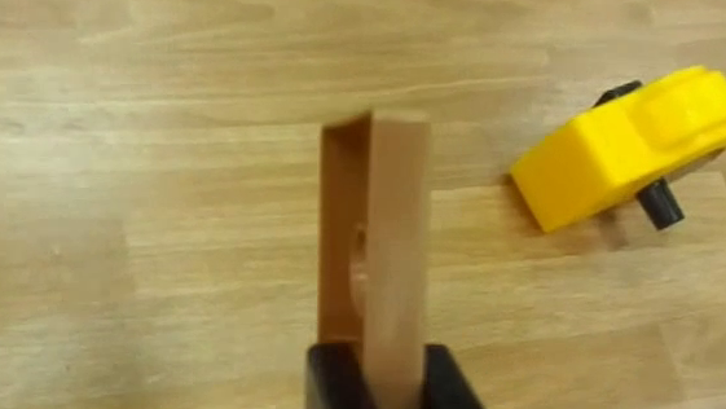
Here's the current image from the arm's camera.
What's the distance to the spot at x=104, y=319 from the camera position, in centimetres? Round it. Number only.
26
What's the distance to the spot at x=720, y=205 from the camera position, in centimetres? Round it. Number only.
38
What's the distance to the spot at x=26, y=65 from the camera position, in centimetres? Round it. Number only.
29
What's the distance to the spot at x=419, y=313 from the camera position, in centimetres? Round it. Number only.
16
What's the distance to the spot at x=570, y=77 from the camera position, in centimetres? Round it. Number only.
38
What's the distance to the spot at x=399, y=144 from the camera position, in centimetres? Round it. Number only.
16
